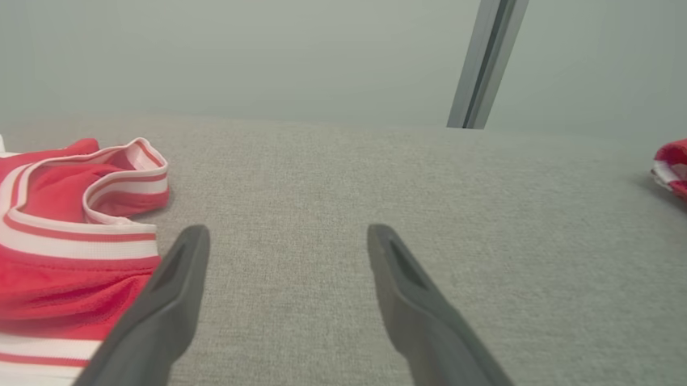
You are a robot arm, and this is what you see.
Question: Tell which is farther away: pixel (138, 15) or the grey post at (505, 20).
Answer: The grey post at (505, 20).

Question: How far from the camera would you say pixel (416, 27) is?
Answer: Approximately 23.5 inches.

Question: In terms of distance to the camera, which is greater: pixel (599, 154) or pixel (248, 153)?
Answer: Pixel (599, 154).

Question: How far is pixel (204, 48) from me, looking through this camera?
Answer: Approximately 22.0 inches.

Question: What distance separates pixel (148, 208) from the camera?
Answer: Approximately 9.1 inches.

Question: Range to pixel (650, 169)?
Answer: Approximately 13.8 inches.

